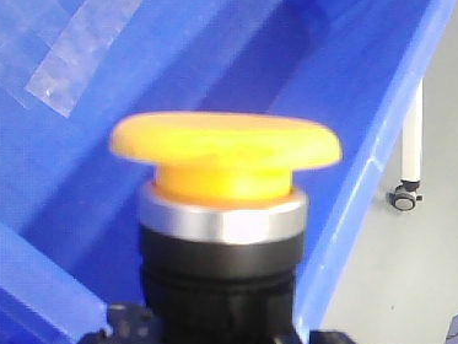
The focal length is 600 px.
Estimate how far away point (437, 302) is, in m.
1.62
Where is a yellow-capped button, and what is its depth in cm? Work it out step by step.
Location: (216, 159)
Edges: (131, 158), (339, 158)
Span in pixels = 339 - 131 = 208 px
Physical span ≈ 3.6 cm
Distance from the camera = focal length × physical span / span in pixels = 600 × 3.6 / 208 = 10.4 cm
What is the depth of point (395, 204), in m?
1.68
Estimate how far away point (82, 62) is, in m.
0.40
